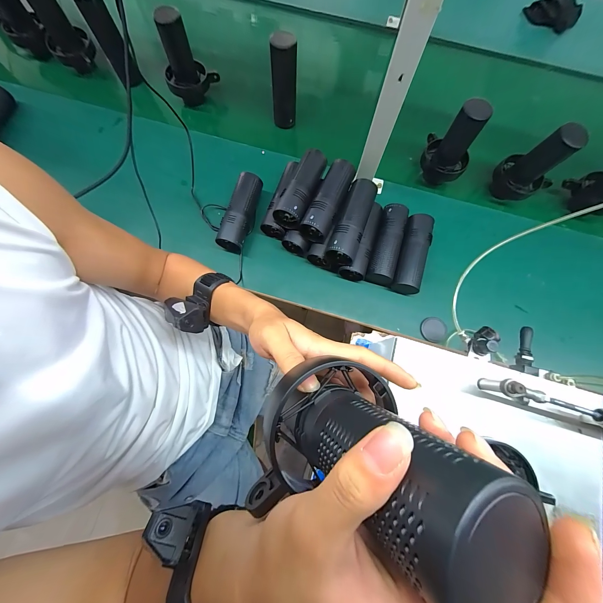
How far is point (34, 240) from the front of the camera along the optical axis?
0.646 ft

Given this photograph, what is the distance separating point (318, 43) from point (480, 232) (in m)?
0.82

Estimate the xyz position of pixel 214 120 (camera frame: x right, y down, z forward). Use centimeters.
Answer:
(-23.8, -49.3, 69.8)

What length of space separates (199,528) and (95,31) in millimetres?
944

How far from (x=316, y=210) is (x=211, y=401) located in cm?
37.4

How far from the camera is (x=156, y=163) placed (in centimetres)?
61.0

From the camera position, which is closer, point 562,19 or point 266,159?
point 266,159

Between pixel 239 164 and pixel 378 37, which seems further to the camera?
pixel 378 37

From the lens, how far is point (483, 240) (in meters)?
0.59

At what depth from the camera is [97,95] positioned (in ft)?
2.45

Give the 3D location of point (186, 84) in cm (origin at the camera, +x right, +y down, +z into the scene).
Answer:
(-27.9, -52.6, 62.4)

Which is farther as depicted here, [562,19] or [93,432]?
[562,19]

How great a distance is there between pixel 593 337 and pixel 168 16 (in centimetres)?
108.8

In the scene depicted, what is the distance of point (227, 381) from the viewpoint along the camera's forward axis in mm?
431

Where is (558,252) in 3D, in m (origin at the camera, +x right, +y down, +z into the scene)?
(0.557, -0.106, 0.556)

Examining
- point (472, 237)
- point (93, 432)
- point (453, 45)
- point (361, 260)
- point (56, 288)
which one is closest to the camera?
point (56, 288)

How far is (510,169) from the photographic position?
57.6 centimetres

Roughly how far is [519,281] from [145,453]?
0.75 meters

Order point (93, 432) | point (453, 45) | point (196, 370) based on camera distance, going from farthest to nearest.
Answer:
point (453, 45) > point (196, 370) > point (93, 432)

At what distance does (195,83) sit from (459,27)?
773 mm

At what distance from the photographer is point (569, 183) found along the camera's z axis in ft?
1.91

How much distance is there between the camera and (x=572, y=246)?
1.835 ft

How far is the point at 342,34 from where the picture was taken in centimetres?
79.1
